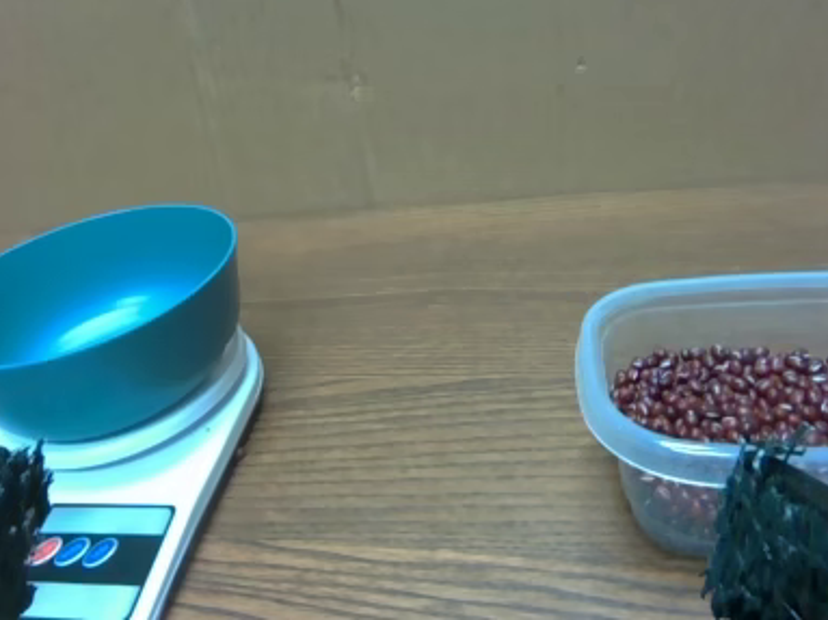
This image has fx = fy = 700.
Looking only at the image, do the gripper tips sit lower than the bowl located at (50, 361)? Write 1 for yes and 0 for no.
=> 1.
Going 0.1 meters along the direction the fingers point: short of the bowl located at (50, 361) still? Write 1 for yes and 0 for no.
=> 1
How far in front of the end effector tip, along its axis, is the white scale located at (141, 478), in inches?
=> Around 7.4 inches.
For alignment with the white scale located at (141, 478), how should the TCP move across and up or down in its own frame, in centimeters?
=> 12.2 centimeters left; 18.2 centimeters down.
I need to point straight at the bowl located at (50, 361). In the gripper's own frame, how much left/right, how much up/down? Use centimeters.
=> 14.7 centimeters left; 10.8 centimeters down.
